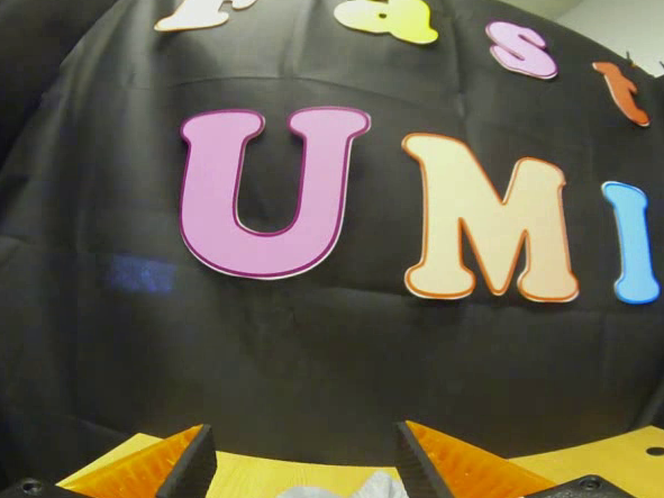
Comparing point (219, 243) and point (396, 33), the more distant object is point (396, 33).
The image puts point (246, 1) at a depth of 0.619 meters.
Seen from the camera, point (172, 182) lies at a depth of 0.541 meters.
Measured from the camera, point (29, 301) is 0.478 meters away.
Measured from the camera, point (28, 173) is 0.501 meters away.
